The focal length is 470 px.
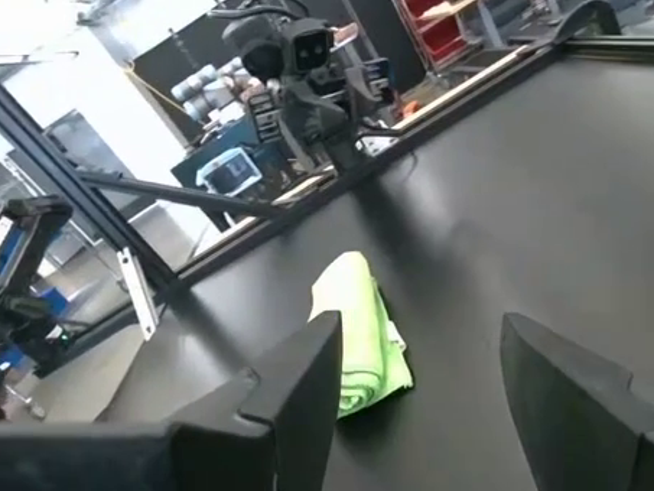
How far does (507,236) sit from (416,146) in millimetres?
336

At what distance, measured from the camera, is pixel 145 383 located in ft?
1.906

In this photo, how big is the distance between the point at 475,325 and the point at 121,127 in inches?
155.53

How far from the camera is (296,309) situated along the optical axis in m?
0.505

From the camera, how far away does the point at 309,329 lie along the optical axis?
9.2cm

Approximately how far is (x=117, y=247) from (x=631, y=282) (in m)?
0.698

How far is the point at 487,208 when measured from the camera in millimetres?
444

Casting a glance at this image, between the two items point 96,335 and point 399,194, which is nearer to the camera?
point 399,194

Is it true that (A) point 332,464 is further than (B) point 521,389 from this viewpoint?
Yes

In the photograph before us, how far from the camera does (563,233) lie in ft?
1.145

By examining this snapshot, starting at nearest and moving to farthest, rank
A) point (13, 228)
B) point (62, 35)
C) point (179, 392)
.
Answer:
point (179, 392), point (13, 228), point (62, 35)

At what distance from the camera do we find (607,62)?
54.7 cm

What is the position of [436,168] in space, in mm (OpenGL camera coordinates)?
(142, 99, -588)

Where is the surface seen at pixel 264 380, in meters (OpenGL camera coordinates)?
(-0.009, -0.020, -0.071)

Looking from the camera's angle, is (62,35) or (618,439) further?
(62,35)

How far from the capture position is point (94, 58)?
368.7cm

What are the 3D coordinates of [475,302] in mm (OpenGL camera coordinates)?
(115, -44, -347)

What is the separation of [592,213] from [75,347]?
0.816 meters

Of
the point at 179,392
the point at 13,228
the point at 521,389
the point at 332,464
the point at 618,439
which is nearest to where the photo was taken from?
the point at 618,439

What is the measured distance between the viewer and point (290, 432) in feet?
0.212

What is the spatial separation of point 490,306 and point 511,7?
311.1 cm

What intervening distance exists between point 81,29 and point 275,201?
3.679 m

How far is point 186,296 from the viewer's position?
2.455 feet
